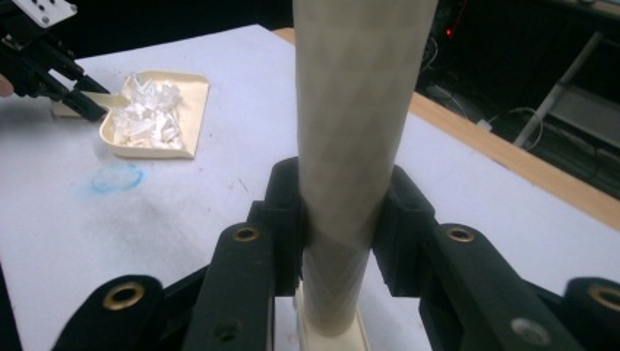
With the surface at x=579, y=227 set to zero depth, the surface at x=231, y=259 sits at -28.7 cm.
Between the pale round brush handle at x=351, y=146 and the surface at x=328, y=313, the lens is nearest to the pale round brush handle at x=351, y=146.
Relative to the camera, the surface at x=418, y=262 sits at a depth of 7.9 cm.
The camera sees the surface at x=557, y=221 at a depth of 35.3 cm.
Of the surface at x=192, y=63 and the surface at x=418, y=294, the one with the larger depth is the surface at x=192, y=63.
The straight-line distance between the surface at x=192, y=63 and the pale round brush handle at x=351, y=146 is 54.0 cm.
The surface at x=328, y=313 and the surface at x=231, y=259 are 7.9 cm apart.
